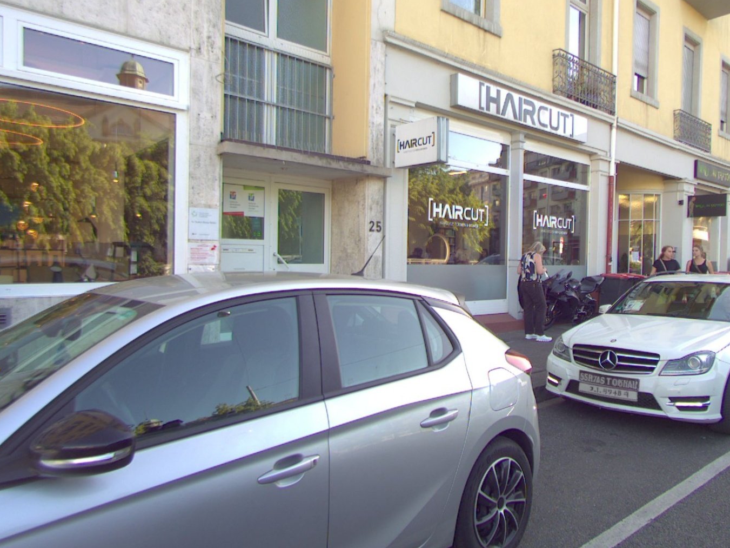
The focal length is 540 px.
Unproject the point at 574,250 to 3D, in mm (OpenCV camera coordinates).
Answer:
(4659, -504, 11679)

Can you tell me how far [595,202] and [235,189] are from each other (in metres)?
8.23

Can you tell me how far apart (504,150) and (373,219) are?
3.75 m

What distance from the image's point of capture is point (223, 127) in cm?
652

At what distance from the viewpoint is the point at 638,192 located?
16350mm

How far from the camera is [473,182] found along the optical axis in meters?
16.1

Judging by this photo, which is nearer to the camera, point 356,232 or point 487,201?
point 356,232

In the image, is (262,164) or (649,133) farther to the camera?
(649,133)

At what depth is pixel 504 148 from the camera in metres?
10.1

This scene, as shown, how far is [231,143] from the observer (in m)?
6.17

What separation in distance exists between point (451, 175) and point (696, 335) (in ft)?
38.6

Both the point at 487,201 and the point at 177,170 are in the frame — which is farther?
the point at 487,201

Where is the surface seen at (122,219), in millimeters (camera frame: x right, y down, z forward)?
(-3778, -818, 8587)

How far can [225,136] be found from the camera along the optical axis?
641cm

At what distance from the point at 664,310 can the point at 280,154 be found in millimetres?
4774

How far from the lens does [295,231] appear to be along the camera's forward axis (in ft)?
30.5

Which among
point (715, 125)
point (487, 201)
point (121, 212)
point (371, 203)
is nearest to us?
point (371, 203)

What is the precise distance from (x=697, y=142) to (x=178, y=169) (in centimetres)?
1467

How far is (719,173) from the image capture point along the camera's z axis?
1568 centimetres

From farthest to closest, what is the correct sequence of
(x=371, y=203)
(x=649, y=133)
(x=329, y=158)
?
(x=649, y=133)
(x=371, y=203)
(x=329, y=158)

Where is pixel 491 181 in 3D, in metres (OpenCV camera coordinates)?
(2.40, -1.69, 10.02)

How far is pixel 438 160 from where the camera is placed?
7490 millimetres

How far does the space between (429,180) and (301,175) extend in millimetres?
8191
